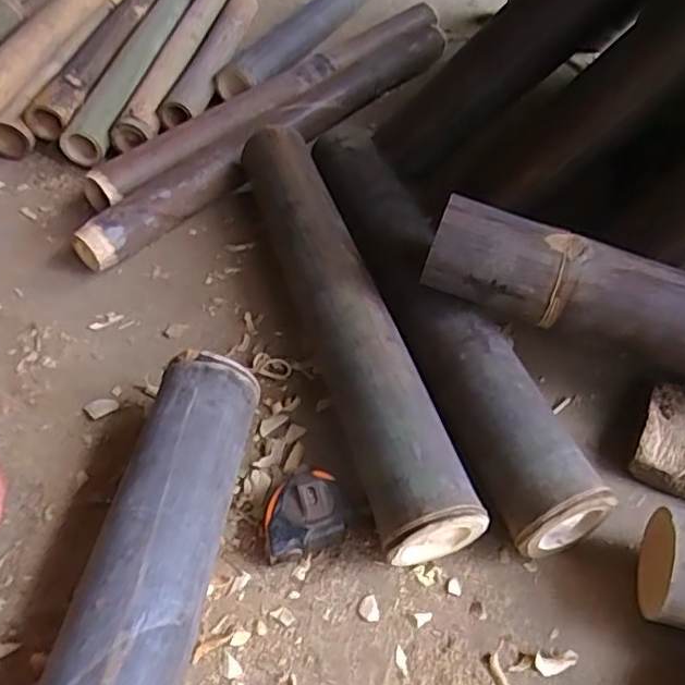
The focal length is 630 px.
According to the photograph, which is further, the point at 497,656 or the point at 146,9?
the point at 146,9

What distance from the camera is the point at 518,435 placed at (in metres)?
0.468

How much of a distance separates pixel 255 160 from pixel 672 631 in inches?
24.37

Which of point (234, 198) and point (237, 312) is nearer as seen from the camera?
point (237, 312)

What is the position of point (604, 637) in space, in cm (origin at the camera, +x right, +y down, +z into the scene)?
(18.6, 20.9, 44.4)

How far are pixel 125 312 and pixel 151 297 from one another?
0.103ft

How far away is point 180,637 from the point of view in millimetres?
393

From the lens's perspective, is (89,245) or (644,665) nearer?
(644,665)

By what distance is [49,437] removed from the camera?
1.824 feet

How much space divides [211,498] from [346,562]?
117 mm

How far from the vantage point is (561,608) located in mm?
457

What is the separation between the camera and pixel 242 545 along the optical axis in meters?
0.495

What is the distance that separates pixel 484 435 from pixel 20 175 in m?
0.654

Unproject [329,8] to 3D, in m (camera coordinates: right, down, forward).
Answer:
(-0.021, -0.539, 1.027)

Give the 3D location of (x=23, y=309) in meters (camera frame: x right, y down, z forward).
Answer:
(-0.322, -0.033, 0.649)

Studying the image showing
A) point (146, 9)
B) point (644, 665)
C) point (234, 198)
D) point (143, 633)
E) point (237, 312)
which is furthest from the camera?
point (146, 9)

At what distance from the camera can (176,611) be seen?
1.307 feet

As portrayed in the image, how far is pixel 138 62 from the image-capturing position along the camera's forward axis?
0.914 m

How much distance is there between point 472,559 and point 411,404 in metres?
0.127

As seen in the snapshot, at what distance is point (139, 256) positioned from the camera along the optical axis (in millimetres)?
720

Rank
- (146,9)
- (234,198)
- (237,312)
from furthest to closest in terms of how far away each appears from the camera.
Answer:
(146,9) → (234,198) → (237,312)

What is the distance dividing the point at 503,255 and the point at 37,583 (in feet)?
1.407

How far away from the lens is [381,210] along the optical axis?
64.3 centimetres
